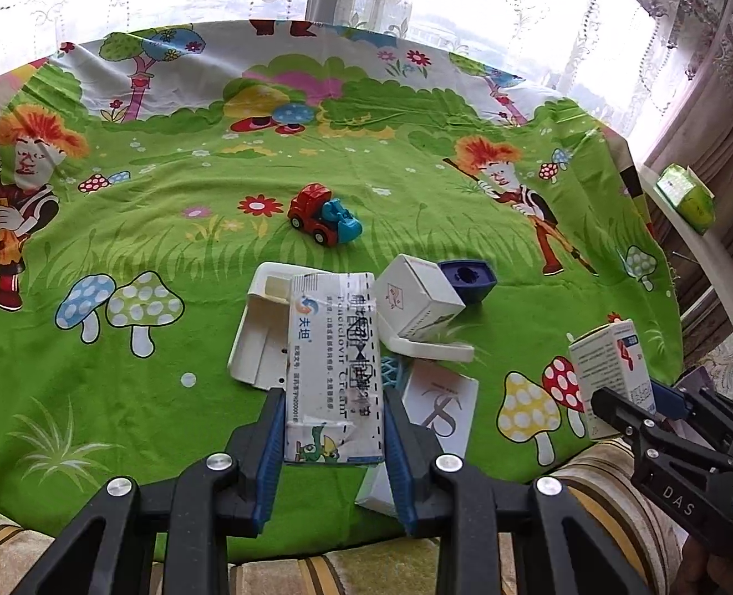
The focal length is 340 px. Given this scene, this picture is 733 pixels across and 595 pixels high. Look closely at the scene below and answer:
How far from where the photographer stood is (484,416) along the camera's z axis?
0.707 feet

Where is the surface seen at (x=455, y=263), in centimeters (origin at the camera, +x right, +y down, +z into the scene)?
(7.0, -2.7, 26.2)

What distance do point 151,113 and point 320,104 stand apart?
0.233m

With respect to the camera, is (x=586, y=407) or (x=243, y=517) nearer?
(x=243, y=517)

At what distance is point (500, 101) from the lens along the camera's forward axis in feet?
1.690

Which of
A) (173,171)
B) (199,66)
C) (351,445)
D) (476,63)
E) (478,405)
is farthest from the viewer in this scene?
(476,63)

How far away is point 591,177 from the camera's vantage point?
0.411 m

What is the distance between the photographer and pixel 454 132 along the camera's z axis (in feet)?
1.523

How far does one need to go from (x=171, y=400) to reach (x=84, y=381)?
0.201ft

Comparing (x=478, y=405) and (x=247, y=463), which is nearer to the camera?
(x=247, y=463)

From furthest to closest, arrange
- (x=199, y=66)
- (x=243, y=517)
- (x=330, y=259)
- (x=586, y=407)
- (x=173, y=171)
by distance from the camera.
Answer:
(x=199, y=66) → (x=173, y=171) → (x=330, y=259) → (x=586, y=407) → (x=243, y=517)

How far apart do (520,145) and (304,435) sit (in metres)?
0.542

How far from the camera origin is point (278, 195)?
307 millimetres

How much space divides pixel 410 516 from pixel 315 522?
11.8 cm

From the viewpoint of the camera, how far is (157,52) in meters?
0.327

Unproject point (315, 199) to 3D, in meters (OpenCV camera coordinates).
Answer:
(-0.039, -0.079, 0.263)

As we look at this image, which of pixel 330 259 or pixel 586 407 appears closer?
pixel 586 407

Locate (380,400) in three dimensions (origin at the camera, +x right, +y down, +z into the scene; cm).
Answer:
(0.5, 3.1, 10.1)

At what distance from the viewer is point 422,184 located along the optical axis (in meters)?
0.378

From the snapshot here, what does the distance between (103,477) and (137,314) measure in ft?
0.368

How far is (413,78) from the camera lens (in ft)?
1.562

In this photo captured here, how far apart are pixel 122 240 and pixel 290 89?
1.066ft

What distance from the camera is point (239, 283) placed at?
23.4 cm
